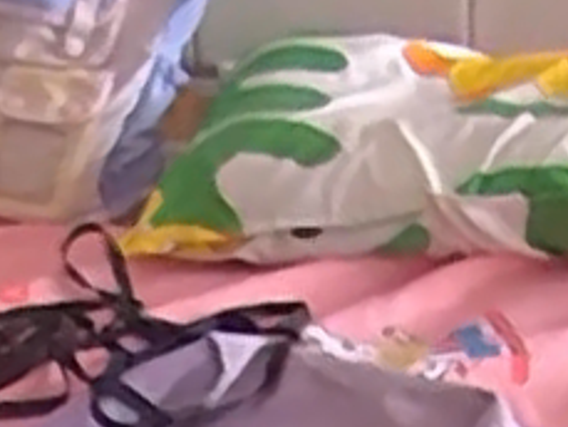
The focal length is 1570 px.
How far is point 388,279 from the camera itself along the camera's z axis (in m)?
1.247

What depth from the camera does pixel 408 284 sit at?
1.233m

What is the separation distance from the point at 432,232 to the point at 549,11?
0.466 m

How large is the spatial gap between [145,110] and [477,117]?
285mm

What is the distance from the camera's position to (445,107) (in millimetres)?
1330

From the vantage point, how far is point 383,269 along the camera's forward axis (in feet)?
4.120

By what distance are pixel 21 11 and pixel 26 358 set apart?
1.150 feet

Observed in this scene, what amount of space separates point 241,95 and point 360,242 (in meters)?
0.174

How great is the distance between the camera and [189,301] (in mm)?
1235

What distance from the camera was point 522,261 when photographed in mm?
1245

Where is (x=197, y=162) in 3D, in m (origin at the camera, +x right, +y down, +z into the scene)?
(-0.072, -0.042, 1.317)

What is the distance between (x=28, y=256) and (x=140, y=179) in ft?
0.459

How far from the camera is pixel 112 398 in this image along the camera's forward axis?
3.497 ft

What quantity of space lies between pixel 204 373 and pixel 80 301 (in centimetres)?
17.3

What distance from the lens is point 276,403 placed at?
1079 mm

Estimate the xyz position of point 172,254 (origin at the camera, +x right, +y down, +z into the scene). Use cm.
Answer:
(-9.0, 3.3, 127.2)

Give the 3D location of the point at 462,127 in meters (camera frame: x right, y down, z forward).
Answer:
(0.148, -0.071, 1.306)

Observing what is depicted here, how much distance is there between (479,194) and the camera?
4.017 ft
